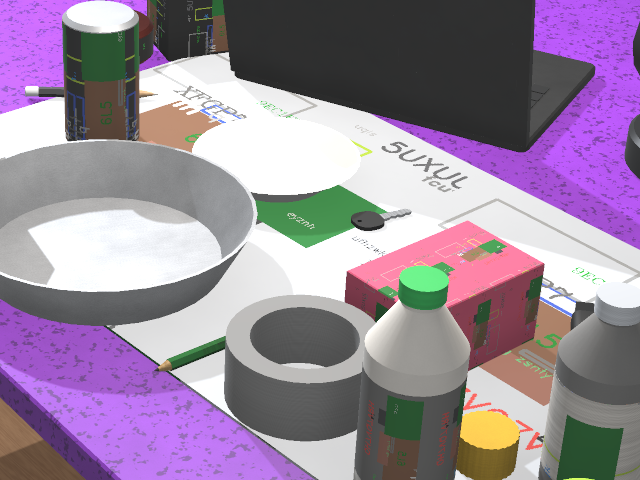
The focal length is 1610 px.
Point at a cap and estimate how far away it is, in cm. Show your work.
Location: (487, 446)
Endpoints: (459, 442), (517, 449)
Size in the image = √((517 − 459)² + (449 − 442)²) = 58 px
Physical size ≈ 3.9 cm
Depth = focal length × physical size / size in the image = 1610 × 3.9 / 58 = 108.3 cm
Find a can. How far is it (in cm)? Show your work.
Location: (101, 71)
Endpoints: (63, 70), (138, 70)
Size in the image = 138 − 63 = 75 px
Physical size ≈ 6.5 cm
Depth = focal length × physical size / size in the image = 1610 × 6.5 / 75 = 139.5 cm
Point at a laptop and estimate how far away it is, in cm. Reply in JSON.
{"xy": [411, 62], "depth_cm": 146.1}
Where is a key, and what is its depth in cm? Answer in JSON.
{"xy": [375, 219], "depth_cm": 134.4}
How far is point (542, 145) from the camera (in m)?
1.49
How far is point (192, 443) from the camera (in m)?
1.08
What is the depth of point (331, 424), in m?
1.08
